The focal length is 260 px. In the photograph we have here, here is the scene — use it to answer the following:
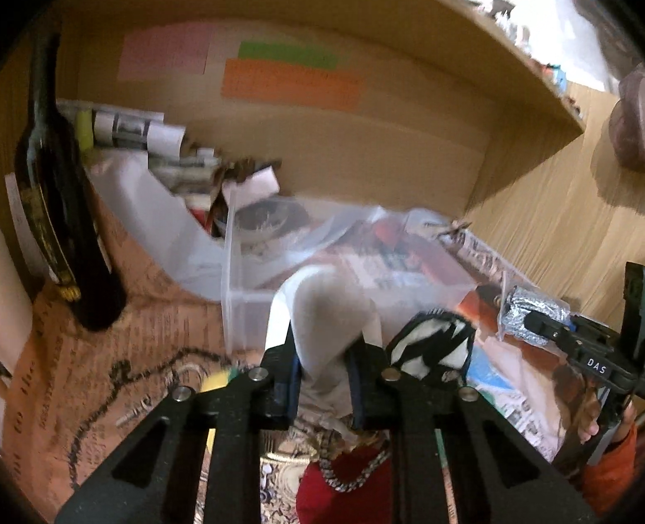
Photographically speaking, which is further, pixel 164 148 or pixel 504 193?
pixel 504 193

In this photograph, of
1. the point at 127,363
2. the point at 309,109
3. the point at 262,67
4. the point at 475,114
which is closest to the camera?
the point at 127,363

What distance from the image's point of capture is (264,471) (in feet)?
0.410

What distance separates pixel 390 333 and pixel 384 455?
140mm

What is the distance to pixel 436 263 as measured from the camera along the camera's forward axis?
0.305m

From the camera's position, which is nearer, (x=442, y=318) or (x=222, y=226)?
(x=442, y=318)

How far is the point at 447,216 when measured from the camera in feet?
1.709

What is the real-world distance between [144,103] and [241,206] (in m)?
0.234

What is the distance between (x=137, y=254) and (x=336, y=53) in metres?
0.367

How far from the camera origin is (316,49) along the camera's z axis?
273 millimetres

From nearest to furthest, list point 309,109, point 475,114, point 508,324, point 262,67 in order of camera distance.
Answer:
1. point 508,324
2. point 262,67
3. point 309,109
4. point 475,114

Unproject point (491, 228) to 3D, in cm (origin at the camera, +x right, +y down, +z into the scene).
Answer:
(35.4, -7.1, 44.4)

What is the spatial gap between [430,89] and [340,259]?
340 millimetres

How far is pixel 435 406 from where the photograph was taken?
0.065 m

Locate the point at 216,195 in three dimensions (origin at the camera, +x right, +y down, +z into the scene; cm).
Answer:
(-13.3, -8.3, 29.2)

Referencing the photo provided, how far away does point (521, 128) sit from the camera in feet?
1.088

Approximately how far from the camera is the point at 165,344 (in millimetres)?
192

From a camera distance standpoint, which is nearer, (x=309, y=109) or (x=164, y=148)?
(x=164, y=148)

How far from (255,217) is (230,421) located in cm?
28.6

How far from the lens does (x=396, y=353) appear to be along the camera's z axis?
0.214 meters

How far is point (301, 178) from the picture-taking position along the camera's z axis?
0.398m

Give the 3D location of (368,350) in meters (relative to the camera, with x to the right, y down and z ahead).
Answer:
(0.018, 0.034, 0.093)

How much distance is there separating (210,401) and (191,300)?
0.182 meters
